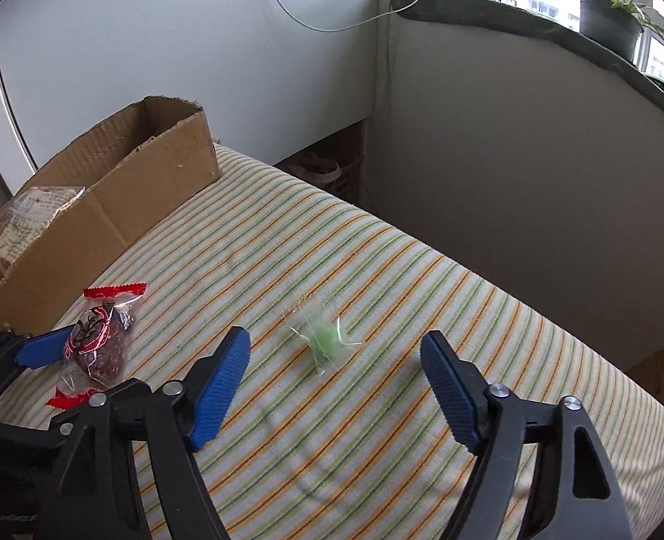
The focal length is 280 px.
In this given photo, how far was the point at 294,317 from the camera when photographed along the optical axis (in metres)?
0.13

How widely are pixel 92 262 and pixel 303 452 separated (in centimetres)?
17.6

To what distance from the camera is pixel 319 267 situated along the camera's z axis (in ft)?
0.49

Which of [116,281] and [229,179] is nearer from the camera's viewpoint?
[116,281]

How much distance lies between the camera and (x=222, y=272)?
150mm

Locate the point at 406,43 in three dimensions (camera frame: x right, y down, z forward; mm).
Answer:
(141, -425, 389)

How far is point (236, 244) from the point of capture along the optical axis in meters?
0.16

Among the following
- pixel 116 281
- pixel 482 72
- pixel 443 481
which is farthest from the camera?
pixel 482 72

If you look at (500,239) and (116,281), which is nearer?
(116,281)

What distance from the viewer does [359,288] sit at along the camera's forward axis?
142 millimetres

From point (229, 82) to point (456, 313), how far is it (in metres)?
0.38

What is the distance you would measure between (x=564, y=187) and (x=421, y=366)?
47.2 cm

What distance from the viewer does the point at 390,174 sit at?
0.65 metres

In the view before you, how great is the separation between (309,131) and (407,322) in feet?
1.48

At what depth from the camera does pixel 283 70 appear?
13.52 inches

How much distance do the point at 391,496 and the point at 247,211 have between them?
0.593 feet

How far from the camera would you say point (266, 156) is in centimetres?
43.7

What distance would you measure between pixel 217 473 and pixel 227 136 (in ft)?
1.31

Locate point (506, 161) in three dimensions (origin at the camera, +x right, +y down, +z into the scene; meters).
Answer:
(0.318, -0.195, 0.411)

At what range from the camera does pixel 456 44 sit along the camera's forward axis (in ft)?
1.08

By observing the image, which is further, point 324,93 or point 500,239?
point 500,239

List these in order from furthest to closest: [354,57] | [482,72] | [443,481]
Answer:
[354,57], [482,72], [443,481]

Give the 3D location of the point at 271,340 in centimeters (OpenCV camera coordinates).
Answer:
(-2.8, 3.3, 12.6)
